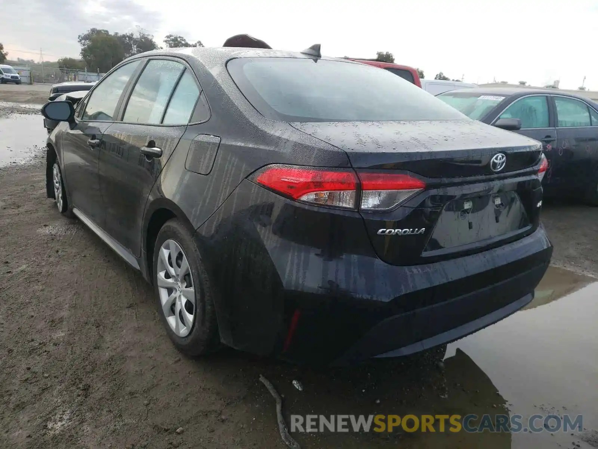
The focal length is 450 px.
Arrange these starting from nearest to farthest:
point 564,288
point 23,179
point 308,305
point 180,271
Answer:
point 308,305 → point 180,271 → point 564,288 → point 23,179

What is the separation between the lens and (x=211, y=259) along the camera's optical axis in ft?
6.88

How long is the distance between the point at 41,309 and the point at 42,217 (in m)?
2.19

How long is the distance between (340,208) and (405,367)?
1266 millimetres

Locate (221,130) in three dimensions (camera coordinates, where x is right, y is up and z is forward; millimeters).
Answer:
(-371, 450, 2182)

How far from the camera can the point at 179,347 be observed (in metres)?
2.48

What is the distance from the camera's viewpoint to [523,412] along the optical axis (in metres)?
2.24

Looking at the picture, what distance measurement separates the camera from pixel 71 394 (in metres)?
2.19

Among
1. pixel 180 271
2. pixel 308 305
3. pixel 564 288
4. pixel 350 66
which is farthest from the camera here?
pixel 564 288

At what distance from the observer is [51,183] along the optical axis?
4.93 m

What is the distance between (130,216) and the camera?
9.46 ft

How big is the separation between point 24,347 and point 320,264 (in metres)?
1.87

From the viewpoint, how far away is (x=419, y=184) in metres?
1.78

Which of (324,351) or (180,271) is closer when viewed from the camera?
(324,351)

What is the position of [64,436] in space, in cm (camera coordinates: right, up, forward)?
(-100, -90, 194)

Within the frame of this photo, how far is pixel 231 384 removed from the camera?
2326 millimetres

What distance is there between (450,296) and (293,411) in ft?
3.01

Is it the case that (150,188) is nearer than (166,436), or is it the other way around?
(166,436)

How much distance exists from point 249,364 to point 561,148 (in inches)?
203

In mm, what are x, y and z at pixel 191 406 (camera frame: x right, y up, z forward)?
(-509, -863, 2158)

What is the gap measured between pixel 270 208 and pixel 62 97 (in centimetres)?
846

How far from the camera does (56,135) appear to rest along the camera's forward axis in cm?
439

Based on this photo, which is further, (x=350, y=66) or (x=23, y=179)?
(x=23, y=179)
